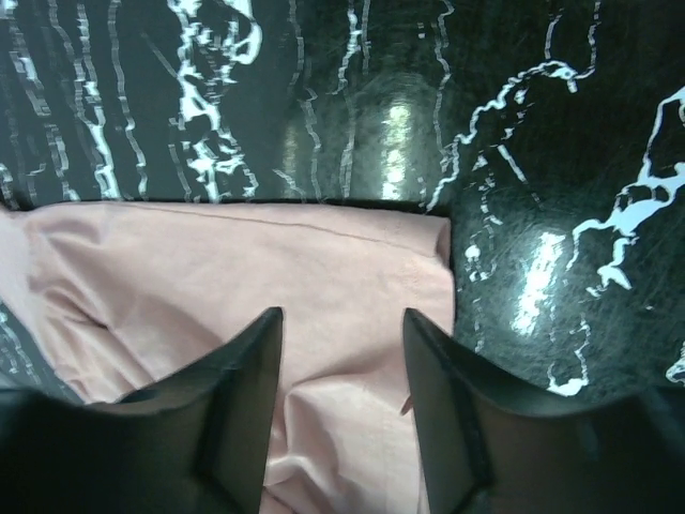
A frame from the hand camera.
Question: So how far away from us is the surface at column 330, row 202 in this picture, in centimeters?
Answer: About 22.1 cm

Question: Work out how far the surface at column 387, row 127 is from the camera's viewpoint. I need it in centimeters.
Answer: About 18.9 cm

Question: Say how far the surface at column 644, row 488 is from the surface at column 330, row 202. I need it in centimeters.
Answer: About 19.7 cm

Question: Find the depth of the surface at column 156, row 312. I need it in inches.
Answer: About 13.3 in

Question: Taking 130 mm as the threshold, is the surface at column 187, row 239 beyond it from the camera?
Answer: Yes

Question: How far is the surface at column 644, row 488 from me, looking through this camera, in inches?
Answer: About 1.3 in

